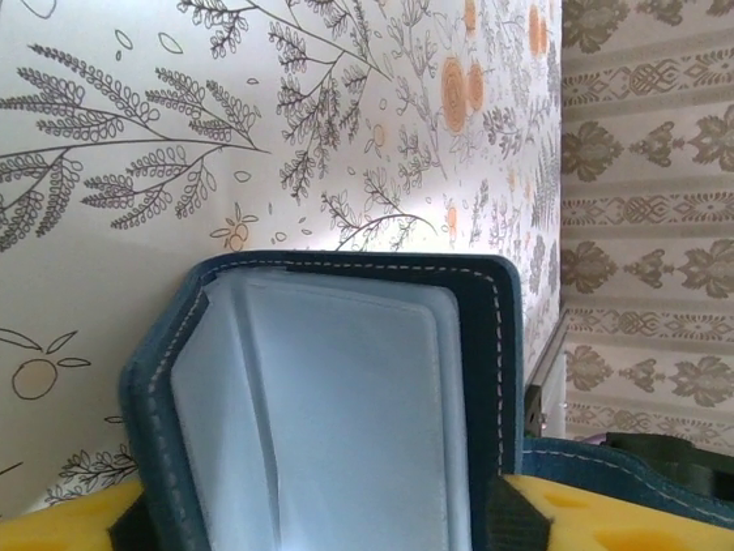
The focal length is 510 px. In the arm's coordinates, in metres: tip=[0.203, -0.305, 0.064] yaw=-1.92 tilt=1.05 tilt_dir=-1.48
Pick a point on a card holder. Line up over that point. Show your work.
Card holder: pixel (342, 431)
Going straight down, the gripper lands at: (240, 476)
Offset right in the picture ≈ 0.018 m
Offset up in the picture ≈ 0.007 m
Picture right, in the arm's axes = (cos(yaw), sin(yaw)) = (cos(-1.92), sin(-1.92)) = (-0.342, -0.940)
Picture up, in the arm's axes = (-sin(yaw), cos(yaw)) = (0.940, -0.342)
Move = offset right × picture right + offset up × picture up = 0.018 × (-0.342, -0.940) + 0.007 × (0.940, -0.342) = (0.000, -0.019) m
Goal = tip + move = (0.203, -0.305) + (0.000, -0.019) = (0.203, -0.324) m
Length of the move = √(0.000² + (-0.019)²) = 0.019 m
Lined up to begin with (within 0.02 m)? 0.019 < 0.02, so yes
